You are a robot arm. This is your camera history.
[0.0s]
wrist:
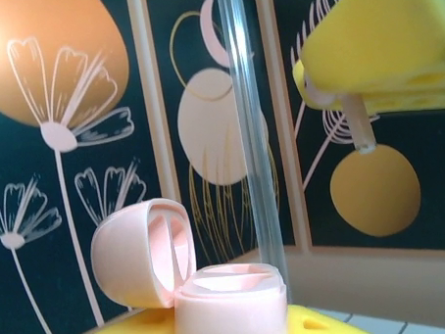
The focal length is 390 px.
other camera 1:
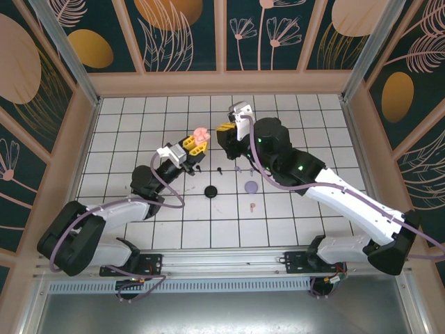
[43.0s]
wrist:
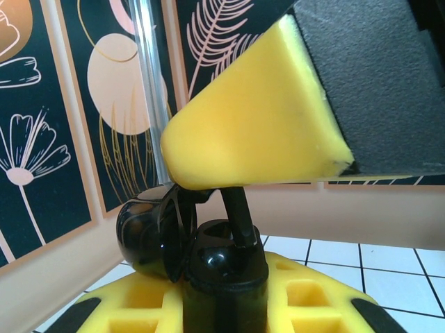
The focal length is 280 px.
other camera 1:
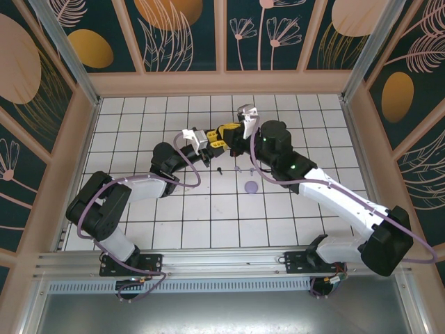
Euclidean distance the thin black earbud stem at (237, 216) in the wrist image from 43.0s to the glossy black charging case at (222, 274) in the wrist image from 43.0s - 1.7 cm
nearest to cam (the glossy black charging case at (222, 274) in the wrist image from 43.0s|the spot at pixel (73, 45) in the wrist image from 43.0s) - The glossy black charging case at (222, 274) in the wrist image from 43.0s
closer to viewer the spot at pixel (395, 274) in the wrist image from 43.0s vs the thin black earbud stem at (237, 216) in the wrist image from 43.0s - The thin black earbud stem at (237, 216) in the wrist image from 43.0s
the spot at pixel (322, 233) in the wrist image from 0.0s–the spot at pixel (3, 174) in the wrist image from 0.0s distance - 61.2 cm
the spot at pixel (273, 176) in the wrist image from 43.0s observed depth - 5.6 cm
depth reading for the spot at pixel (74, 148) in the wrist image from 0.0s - 59.7 cm
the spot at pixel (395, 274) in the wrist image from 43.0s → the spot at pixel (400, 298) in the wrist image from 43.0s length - 6.5 cm
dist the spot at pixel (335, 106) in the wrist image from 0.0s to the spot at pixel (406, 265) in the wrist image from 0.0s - 70.4 cm
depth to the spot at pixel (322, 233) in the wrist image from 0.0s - 83.1 cm
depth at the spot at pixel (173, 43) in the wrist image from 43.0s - 73.1 cm
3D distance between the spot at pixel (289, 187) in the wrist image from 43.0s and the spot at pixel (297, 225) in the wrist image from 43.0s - 10.5 cm
